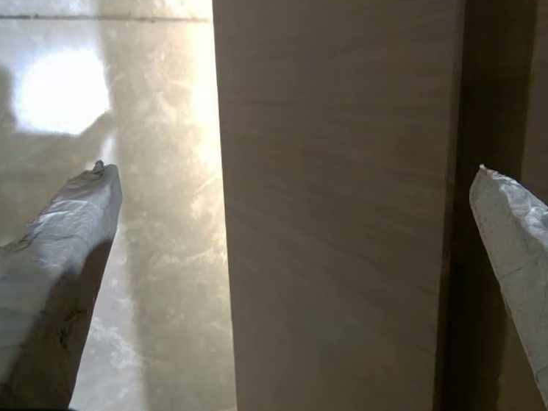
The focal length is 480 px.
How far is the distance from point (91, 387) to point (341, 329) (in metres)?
0.525

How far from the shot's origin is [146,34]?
607 mm

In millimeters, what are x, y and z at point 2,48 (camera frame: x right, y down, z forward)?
(-315, -182, 538)

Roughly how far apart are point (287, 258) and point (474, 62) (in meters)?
0.202

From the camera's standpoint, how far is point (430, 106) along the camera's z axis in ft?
0.675

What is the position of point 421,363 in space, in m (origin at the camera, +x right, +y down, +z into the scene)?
(0.073, 0.078, 0.234)

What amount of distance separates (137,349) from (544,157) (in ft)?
2.142

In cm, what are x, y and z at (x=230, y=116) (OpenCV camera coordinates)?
(-3.8, -7.7, 41.2)

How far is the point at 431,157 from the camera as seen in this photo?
21.0 centimetres

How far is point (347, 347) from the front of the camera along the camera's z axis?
0.963 ft

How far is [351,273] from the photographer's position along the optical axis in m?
0.279

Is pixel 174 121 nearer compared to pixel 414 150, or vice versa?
pixel 414 150

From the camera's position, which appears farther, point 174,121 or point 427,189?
point 174,121

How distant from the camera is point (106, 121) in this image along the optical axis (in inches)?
23.88

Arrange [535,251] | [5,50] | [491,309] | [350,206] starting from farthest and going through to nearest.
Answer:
1. [5,50]
2. [350,206]
3. [491,309]
4. [535,251]

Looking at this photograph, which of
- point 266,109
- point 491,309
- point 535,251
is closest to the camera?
point 535,251

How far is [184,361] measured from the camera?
0.739 m

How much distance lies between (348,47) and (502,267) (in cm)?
17.5

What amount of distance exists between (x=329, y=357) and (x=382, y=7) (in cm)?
21.6

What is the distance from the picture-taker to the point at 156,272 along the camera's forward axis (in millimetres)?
683

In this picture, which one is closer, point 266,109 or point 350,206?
point 350,206

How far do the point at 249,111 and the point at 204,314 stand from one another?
446 millimetres

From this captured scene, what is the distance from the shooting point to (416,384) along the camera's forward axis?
0.239 m
